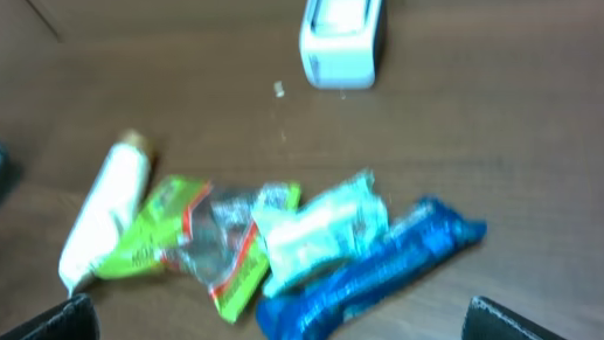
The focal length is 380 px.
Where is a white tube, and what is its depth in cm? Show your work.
Pixel: (109, 212)
Endpoints: (69, 293), (144, 139)
Apparent size = √((144 − 69)² + (293 − 139)²) = 171 px
Physical size ≈ 20.0 cm
Depth = focal length × physical size ÷ apparent size = 380 × 20.0 ÷ 171 = 44.4 cm
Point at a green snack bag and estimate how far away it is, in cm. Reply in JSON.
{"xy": [192, 235], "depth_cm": 38.9}
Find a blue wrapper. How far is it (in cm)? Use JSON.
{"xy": [298, 318], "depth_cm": 28.1}
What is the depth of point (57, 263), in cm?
46.1
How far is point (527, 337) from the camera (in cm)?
7.1
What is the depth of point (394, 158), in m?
0.39
